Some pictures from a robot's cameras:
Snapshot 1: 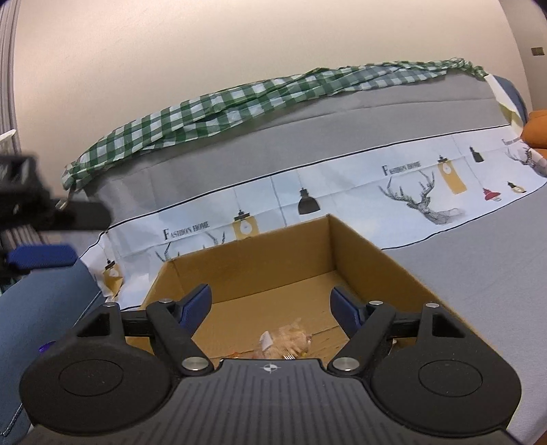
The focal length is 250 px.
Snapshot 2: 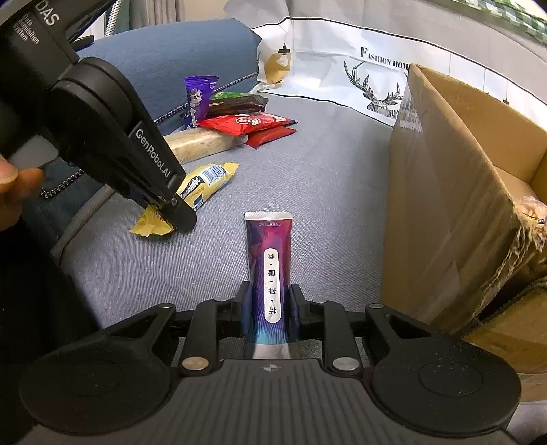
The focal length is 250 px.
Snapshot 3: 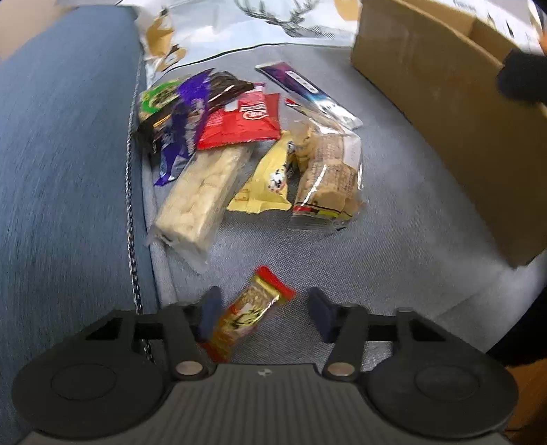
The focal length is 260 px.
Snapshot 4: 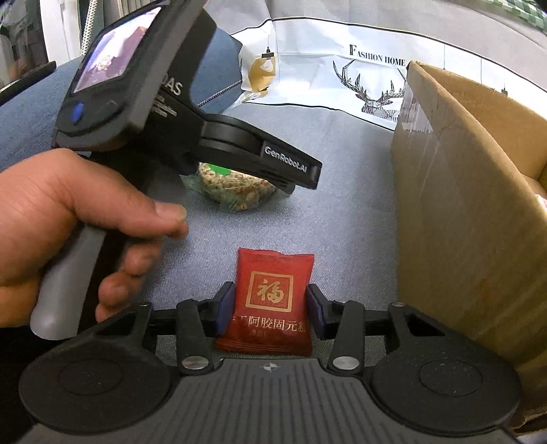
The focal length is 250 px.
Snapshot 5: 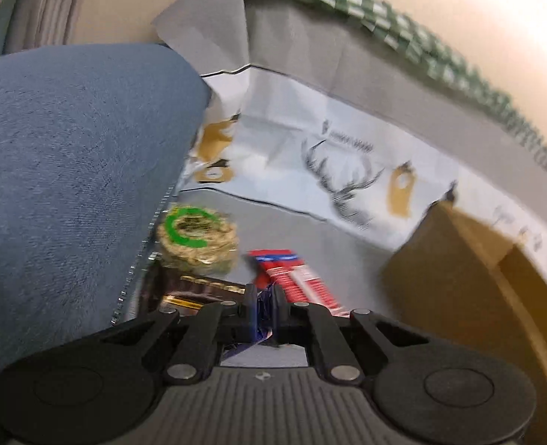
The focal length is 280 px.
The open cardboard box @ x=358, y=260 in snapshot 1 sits 31.7 centimeters from the camera.
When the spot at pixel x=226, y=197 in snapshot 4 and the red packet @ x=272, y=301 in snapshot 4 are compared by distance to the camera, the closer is the red packet @ x=272, y=301 in snapshot 4.
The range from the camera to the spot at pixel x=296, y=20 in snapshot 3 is 39.5 centimeters.
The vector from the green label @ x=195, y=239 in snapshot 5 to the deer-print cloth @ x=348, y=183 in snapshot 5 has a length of 36.7 centimeters.
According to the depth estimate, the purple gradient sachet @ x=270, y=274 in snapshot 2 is 12.3 centimeters from the camera.
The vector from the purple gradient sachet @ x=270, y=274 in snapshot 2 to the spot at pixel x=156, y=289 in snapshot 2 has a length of 9.6 centimeters.
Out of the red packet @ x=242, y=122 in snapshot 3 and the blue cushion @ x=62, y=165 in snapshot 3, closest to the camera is the blue cushion.
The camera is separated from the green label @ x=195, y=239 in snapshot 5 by 24.9 centimeters.
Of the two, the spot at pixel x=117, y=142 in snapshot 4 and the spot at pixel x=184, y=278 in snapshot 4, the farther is the spot at pixel x=184, y=278 in snapshot 4.
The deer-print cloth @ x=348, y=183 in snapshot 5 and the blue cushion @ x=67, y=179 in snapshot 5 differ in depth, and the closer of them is the blue cushion.
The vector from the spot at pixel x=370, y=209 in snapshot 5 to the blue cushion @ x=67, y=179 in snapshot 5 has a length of 50.9 centimeters.
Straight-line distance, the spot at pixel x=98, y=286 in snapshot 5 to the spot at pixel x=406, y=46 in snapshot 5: 62.5 centimeters.
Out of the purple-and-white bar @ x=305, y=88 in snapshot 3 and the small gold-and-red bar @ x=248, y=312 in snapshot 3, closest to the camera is the small gold-and-red bar.
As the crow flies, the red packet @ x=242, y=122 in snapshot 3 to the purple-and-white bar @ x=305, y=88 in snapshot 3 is 11.9 centimeters.
